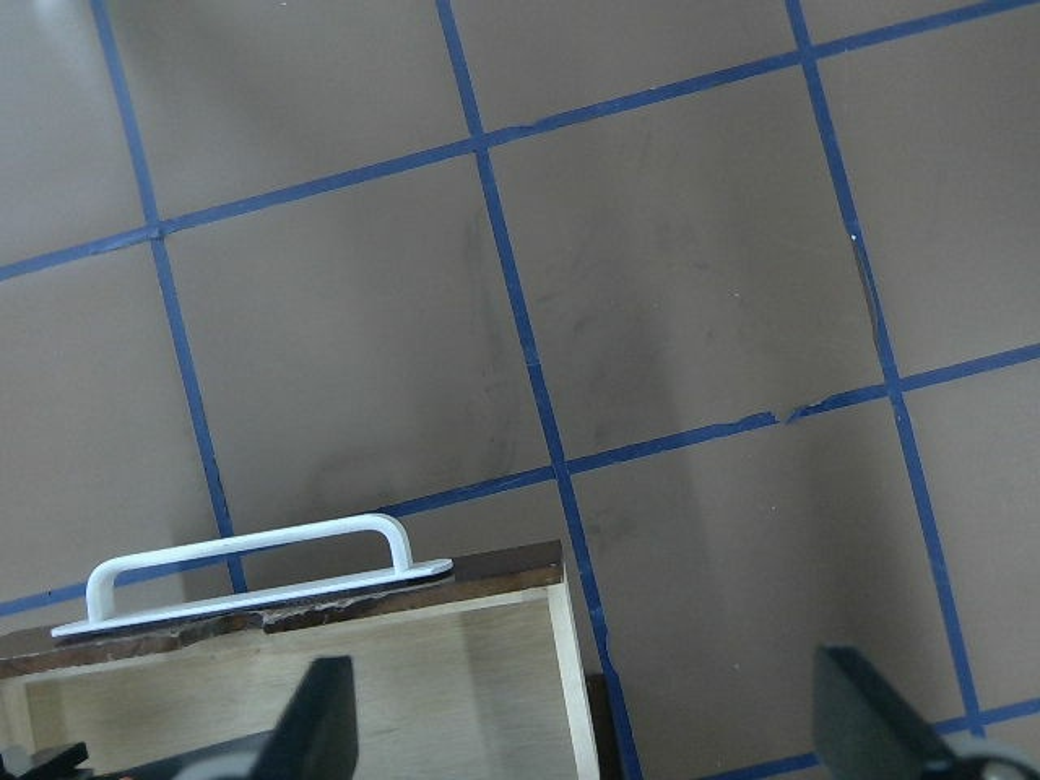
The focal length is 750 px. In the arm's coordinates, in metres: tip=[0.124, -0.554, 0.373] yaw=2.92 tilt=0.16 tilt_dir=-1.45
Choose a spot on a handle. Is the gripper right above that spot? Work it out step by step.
Handle: pixel (103, 577)
Going straight down, the gripper lands at: (571, 499)
Error right in the picture ≈ -0.243 m
Error up in the picture ≈ -0.022 m
Picture right, in the arm's axes = (cos(yaw), sin(yaw)) = (cos(2.92), sin(2.92)) = (-0.976, 0.220)
Picture up, in the arm's axes = (-sin(yaw), cos(yaw)) = (-0.220, -0.976)
Move = error right × picture right + error up × picture up = -0.243 × (-0.976, 0.220) + (-0.022) × (-0.220, -0.976) = (0.242, -0.032) m
New position = tip + move = (0.124, -0.554) + (0.242, -0.032) = (0.366, -0.586) m
Length of the move = √(0.242² + (-0.032)²) = 0.244 m
Lined up (within 0.02 m)? 0.244 ≥ 0.02, so no
